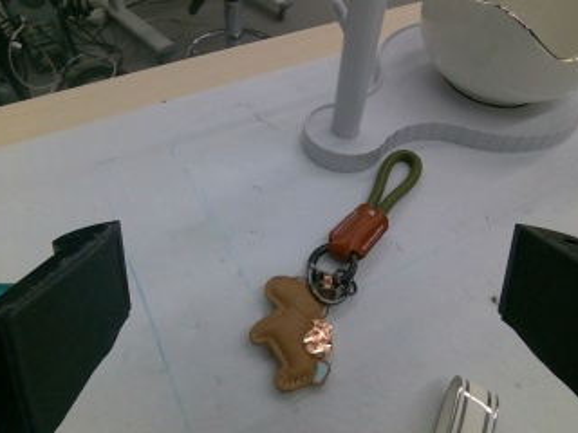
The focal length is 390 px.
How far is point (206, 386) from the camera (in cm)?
18.4
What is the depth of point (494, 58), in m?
0.249
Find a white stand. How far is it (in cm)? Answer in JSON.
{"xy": [416, 110], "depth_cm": 28.9}
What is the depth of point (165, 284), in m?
0.216
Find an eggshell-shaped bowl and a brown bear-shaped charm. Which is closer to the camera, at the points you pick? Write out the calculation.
Eggshell-shaped bowl: at (517, 49), depth ~ 23.7 cm
Brown bear-shaped charm: at (280, 329), depth ~ 19.3 cm
Depths: 19.3 < 23.7
Answer: brown bear-shaped charm
